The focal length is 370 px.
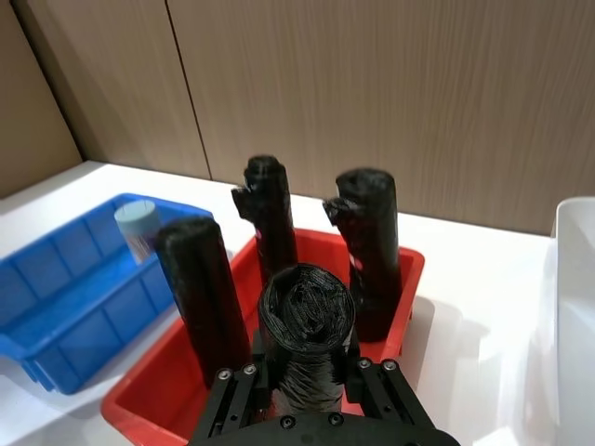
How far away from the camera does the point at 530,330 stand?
1.127 ft

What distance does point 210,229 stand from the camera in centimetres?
24.3

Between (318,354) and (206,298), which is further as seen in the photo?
(206,298)

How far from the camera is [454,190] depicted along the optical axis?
18.90 inches

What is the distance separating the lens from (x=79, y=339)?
1.059 ft

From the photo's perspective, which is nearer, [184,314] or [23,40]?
[184,314]

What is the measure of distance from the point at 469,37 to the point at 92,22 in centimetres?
59.6

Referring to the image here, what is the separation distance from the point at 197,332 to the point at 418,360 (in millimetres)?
199

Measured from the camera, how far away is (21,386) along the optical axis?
34.7 cm

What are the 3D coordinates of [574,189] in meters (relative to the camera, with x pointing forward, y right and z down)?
(0.413, 0.317, -0.039)

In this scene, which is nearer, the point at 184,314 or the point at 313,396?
the point at 313,396

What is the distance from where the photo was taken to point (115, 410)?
23.9 cm

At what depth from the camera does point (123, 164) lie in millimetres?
798

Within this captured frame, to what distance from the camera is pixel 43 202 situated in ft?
2.263

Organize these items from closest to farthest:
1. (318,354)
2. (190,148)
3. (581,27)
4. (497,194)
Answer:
(318,354)
(581,27)
(497,194)
(190,148)

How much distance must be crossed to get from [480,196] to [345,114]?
0.206 meters

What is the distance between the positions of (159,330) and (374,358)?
0.225 meters

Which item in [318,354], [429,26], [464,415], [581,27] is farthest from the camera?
[429,26]

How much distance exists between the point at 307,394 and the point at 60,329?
265 millimetres

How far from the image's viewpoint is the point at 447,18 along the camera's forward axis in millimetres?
383

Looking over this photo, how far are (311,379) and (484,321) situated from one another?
0.291 m

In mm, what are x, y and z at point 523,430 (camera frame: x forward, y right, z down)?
(272, 171, 156)

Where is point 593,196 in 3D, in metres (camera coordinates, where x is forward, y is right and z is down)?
(0.407, 0.334, -0.030)
